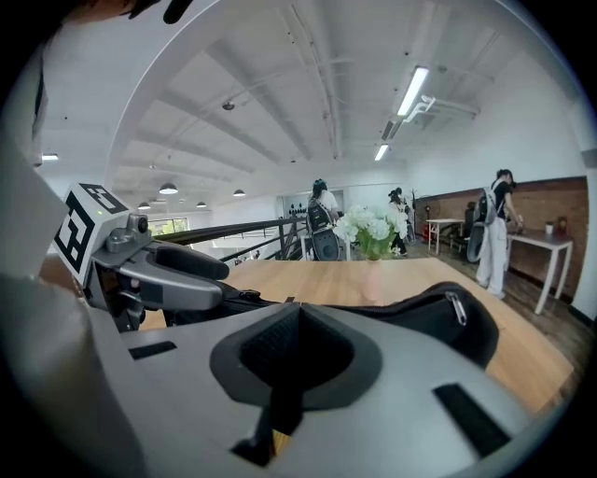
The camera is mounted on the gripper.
- Which is the more distant of the surface at (241, 240) and the surface at (309, 130)?
a: the surface at (241, 240) b: the surface at (309, 130)
- a
- Range to the surface at (280, 238)?
a: 1.0m b: 0.5m c: 0.3m d: 1.9m
- d
- Could you tell me how far apart the surface at (373, 121) and the surface at (175, 288) really are?
a: 2.6m b: 4.7m c: 1.4m d: 0.8m
- b
- Farther one, the surface at (215, 164) or the surface at (284, 255)?
a: the surface at (284, 255) b: the surface at (215, 164)
- b
